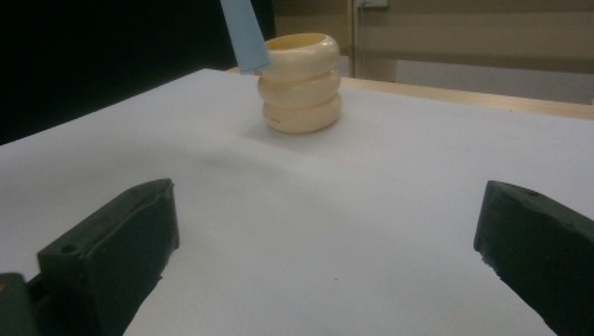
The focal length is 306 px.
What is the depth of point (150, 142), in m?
0.406
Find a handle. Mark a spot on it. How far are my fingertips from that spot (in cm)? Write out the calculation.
Where the fingertips would meet: at (320, 185), depth ≈ 11.2 cm
Handle: at (243, 32), depth ≈ 25.5 cm
Ahead = object depth − fingertip depth = 25.5 − 11.2 = 14.3 cm
Right of the fingertips ≈ -5.4 cm
Down from the fingertips ≈ -12.0 cm
Distance = √(ahead² + right² + down²) = √(14.3² + (-5.4)² + (-12.0)²) = 19.4 cm
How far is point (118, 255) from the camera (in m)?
0.062
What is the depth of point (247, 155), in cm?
34.6
